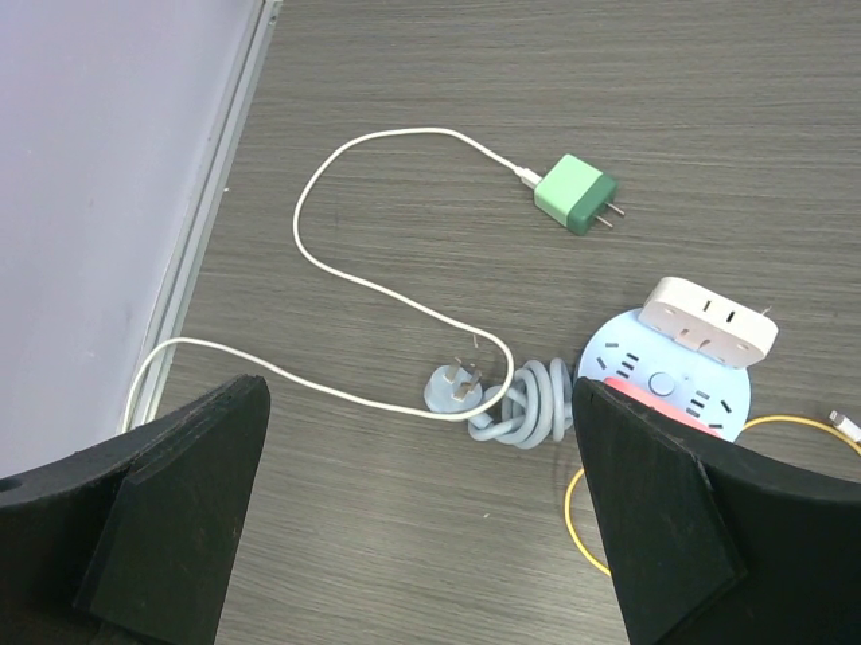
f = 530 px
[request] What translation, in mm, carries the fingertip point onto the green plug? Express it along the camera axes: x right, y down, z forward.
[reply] (103, -111, 217)
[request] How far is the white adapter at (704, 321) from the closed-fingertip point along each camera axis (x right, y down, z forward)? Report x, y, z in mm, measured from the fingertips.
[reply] (145, -20, 123)
